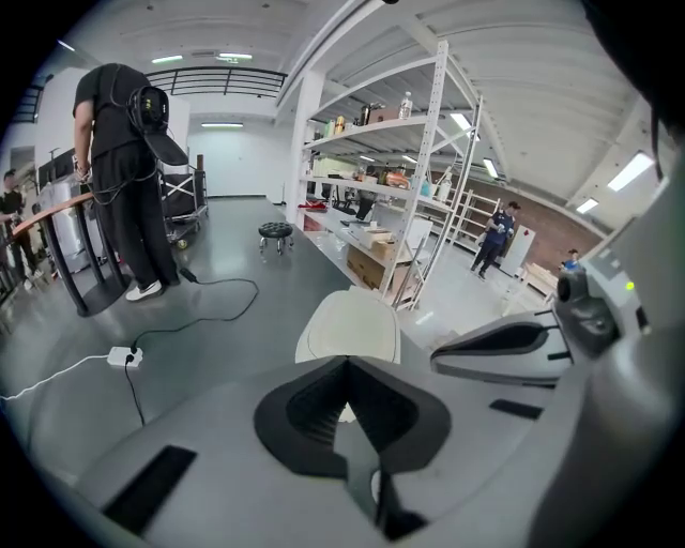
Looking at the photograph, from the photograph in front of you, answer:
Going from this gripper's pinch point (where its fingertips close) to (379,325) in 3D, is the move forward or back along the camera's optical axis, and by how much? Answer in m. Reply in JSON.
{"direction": "forward", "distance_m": 0.265}

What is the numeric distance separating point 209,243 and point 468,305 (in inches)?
125.95

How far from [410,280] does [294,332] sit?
0.994 m

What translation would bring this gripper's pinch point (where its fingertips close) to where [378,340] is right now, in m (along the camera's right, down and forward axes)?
(0.065, 0.090, 0.226)

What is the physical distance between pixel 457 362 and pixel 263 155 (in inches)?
224.73

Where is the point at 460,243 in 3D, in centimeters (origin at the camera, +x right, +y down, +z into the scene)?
(375.0, -103.3, 455.3)

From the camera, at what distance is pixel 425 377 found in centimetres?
7.3

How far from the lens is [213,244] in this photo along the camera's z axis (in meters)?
1.402

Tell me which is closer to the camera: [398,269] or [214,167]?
[398,269]

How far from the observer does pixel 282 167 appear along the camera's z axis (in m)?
4.257

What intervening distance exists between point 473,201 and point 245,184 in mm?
7021

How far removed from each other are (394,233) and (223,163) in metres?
5.175

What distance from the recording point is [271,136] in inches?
141.27

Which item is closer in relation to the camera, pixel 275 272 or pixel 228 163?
pixel 275 272

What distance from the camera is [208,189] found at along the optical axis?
11.429 feet

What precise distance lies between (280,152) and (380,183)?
4.749 meters

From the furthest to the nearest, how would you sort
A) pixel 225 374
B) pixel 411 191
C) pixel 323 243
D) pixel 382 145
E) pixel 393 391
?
1. pixel 323 243
2. pixel 382 145
3. pixel 411 191
4. pixel 225 374
5. pixel 393 391

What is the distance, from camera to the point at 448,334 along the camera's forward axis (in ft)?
3.953

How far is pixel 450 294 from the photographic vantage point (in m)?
1.984

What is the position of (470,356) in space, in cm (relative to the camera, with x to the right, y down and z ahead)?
(9.0, 5.9, 9.2)

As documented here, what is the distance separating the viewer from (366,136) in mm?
1046

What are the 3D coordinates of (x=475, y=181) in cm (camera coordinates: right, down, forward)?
(423.9, -305.3, 396.2)

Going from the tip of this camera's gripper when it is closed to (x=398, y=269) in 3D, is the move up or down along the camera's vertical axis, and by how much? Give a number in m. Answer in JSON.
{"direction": "up", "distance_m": 0.099}

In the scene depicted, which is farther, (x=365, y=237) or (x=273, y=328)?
(x=365, y=237)

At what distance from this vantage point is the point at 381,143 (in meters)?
1.176

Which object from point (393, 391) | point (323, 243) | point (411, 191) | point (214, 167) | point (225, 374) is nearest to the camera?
point (393, 391)

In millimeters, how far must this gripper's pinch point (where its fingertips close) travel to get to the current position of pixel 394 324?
312
